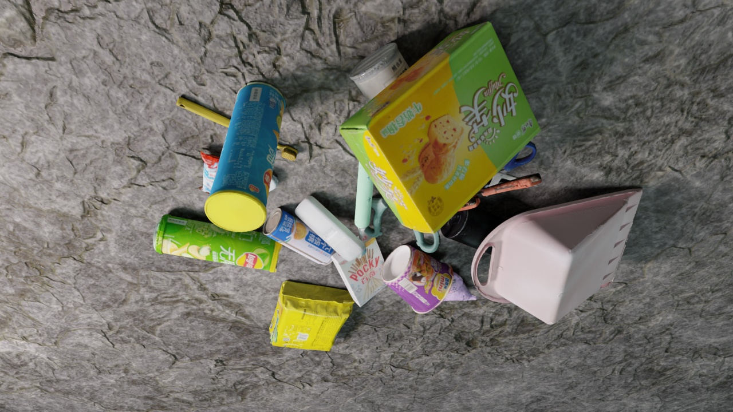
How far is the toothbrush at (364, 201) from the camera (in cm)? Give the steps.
Edges: (366, 171), (361, 238)
True size across the line of sight ≈ 11.2 cm
Size in the image = √((366 − 361)² + (238 − 171)²) = 67 px
Focal length ≈ 530 px
Distance = focal length × true size / size in the image = 530 × 11.2 / 67 = 88.6 cm
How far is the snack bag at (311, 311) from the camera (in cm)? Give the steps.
Edges: (276, 304), (349, 315)
True size across the line of sight ≈ 16.4 cm
Size in the image = √((349 − 276)² + (315 − 304)²) = 74 px
Distance = focal length × true size / size in the image = 530 × 16.4 / 74 = 117.5 cm
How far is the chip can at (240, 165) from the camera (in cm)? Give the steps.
Edges: (257, 81), (231, 231)
True size across the line of sight ≈ 19.6 cm
Size in the image = √((257 − 231)² + (231 − 81)²) = 152 px
Distance = focal length × true size / size in the image = 530 × 19.6 / 152 = 68.3 cm
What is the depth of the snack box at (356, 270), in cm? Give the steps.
Edges: (336, 252), (359, 306)
True size across the line of sight ≈ 11.1 cm
Size in the image = √((359 − 336)² + (306 − 252)²) = 59 px
Distance = focal length × true size / size in the image = 530 × 11.1 / 59 = 99.7 cm
